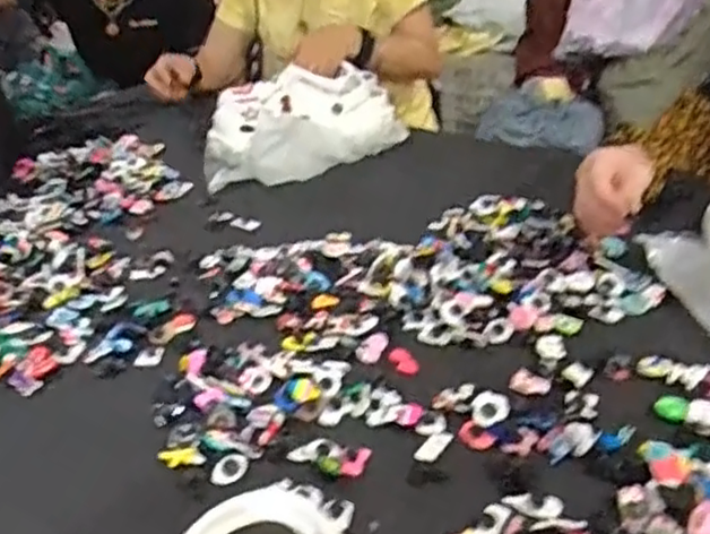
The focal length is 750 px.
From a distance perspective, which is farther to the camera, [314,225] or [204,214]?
[314,225]

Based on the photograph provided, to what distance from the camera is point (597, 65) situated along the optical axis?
259.3cm

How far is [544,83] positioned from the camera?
2665 mm

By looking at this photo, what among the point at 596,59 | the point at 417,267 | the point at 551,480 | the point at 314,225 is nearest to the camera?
the point at 551,480

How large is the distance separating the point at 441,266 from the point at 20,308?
43.5 cm

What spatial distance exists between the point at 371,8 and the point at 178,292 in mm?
747

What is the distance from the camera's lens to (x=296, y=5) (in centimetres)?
140.4

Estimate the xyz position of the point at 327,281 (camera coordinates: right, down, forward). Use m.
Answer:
(-0.029, 0.015, 0.777)

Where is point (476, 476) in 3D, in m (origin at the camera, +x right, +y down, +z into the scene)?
(0.085, 0.146, 0.525)

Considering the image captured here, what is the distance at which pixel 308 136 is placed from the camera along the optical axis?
102.8 cm

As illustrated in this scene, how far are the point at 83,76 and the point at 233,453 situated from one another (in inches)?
56.68

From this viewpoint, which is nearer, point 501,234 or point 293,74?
point 501,234

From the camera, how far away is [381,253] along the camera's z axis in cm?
80.5

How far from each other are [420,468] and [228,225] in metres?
0.484

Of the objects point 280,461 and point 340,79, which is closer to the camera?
point 280,461

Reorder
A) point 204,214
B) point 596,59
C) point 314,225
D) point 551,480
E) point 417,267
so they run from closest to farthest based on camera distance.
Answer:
point 551,480
point 417,267
point 204,214
point 314,225
point 596,59

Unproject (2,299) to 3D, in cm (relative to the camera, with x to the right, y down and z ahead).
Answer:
(-36.9, 3.4, 78.9)

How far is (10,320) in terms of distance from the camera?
29.74 inches

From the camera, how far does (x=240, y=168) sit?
105.3cm

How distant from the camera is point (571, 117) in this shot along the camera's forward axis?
2672 millimetres

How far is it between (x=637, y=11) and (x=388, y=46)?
1576 millimetres

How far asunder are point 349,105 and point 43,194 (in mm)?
445

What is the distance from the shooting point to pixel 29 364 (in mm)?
686
